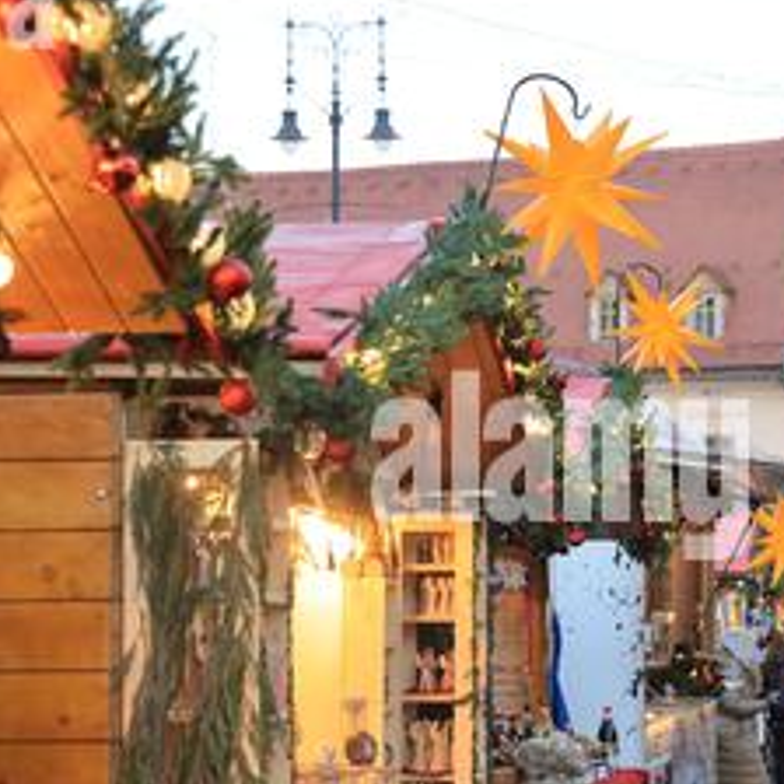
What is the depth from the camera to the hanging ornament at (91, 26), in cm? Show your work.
Edge pixels: (90, 1), (90, 51)
Real span parallel to the image plane ≈ 10.5 cm
Span in the image = 51 - 1 = 50 px
Focal length ≈ 2840 px
Depth = focal length * real span / span in the image = 2840 * 10.5 / 50 = 596.4 cm
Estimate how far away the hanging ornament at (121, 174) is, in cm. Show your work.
Edge pixels: (94, 174), (142, 174)
Real span parallel to the image plane ≈ 10.3 cm
Span in the image = 142 - 94 = 48 px
Depth = focal length * real span / span in the image = 2840 * 10.3 / 48 = 609.4 cm
